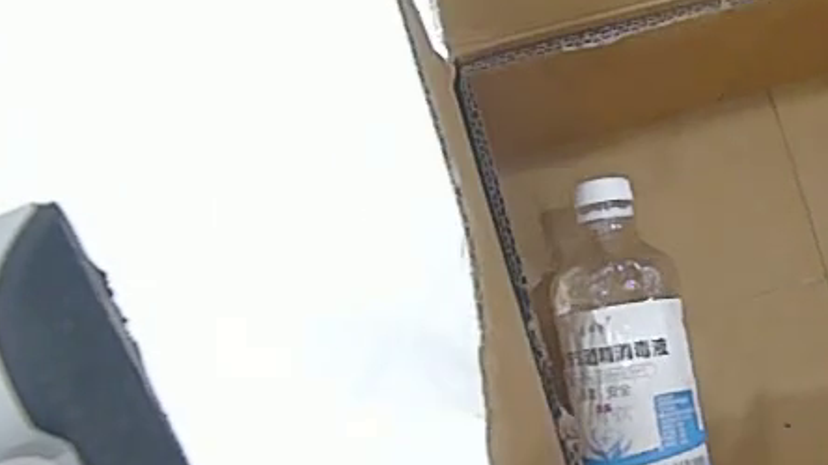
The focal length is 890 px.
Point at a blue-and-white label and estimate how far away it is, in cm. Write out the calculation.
Location: (627, 353)
Endpoints: (574, 413), (695, 392)
Span in the image = √((695 − 574)² + (413 − 392)²) = 123 px
Actual span ≈ 5.8 cm
Depth = focal length × actual span / span in the image = 890 × 5.8 / 123 = 42.0 cm
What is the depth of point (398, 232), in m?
0.49
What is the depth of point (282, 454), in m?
0.47
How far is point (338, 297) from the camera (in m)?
0.48
